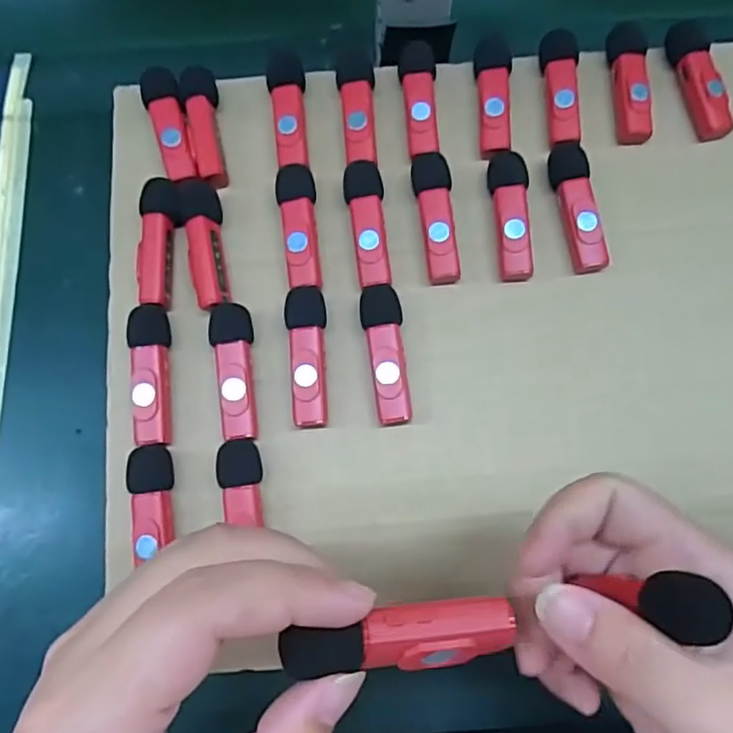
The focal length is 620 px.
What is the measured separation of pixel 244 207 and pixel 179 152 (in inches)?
1.61

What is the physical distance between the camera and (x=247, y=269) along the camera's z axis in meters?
0.312

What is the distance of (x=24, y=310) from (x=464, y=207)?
253 mm

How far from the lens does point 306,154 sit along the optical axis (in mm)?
315

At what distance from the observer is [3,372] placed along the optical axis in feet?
1.130

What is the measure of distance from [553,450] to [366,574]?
0.334 feet

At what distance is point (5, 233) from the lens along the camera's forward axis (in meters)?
0.362

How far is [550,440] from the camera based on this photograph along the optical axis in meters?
0.288

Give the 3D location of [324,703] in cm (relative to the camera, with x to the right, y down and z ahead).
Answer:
(-1.1, 8.5, 15.7)

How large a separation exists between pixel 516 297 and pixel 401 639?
0.191 metres

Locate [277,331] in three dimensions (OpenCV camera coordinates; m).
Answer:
(-0.044, -0.017, 0.306)

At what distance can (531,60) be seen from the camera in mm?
335

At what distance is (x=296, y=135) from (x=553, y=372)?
0.174 m

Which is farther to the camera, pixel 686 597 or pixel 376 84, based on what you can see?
pixel 376 84

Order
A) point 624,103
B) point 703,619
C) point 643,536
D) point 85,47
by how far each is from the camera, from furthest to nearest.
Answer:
point 85,47, point 624,103, point 643,536, point 703,619

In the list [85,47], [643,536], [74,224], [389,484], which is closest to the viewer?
[643,536]

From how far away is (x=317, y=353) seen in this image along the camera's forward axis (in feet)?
0.933

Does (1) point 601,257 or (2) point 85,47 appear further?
(2) point 85,47

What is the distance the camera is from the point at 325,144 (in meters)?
0.328

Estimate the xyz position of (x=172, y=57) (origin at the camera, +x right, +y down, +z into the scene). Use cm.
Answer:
(-13.3, -21.2, 42.4)

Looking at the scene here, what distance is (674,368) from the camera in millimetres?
300

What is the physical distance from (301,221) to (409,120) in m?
0.079

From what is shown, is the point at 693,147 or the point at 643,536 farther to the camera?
the point at 693,147
